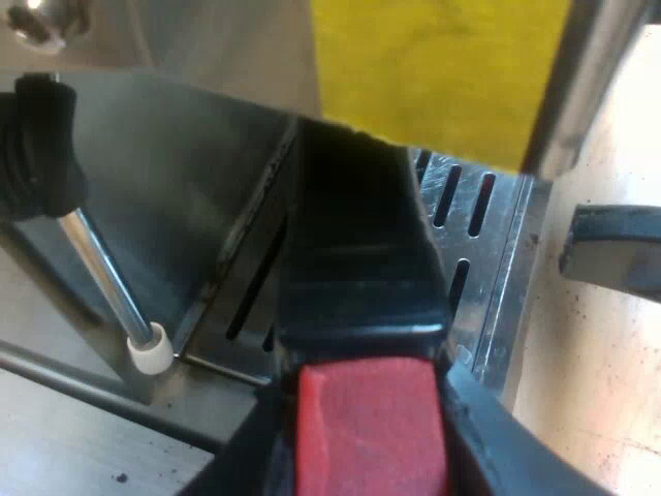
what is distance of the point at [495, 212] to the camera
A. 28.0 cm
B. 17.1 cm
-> A
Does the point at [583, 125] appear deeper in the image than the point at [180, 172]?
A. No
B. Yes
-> A
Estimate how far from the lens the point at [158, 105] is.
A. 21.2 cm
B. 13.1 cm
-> A
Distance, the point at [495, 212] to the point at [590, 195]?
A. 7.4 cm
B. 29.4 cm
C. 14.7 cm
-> A
